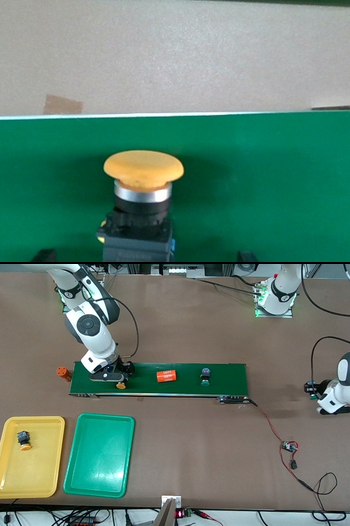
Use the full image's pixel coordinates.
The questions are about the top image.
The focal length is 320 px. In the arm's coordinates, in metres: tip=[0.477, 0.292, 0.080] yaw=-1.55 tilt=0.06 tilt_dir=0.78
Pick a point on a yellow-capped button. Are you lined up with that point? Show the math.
Yellow-capped button: pixel (140, 218)
Spot straight below the gripper: (149, 260)
Error right in the picture ≈ -0.002 m
Error up in the picture ≈ 0.026 m
Picture right, in the arm's axes = (cos(yaw), sin(yaw)) = (cos(-1.55), sin(-1.55)) = (0.021, -1.000)
Picture up, in the arm's axes = (-sin(yaw), cos(yaw)) = (1.000, 0.021)
Move = error right × picture right + error up × picture up = -0.002 × (0.021, -1.000) + 0.026 × (1.000, 0.021) = (0.026, 0.003) m
Target = tip + move = (0.477, 0.292) + (0.026, 0.003) = (0.503, 0.295) m
Length of the move = √(0.026² + 0.003²) = 0.026 m
Lined up (within 0.02 m)? 0.026 ≥ 0.02, so no
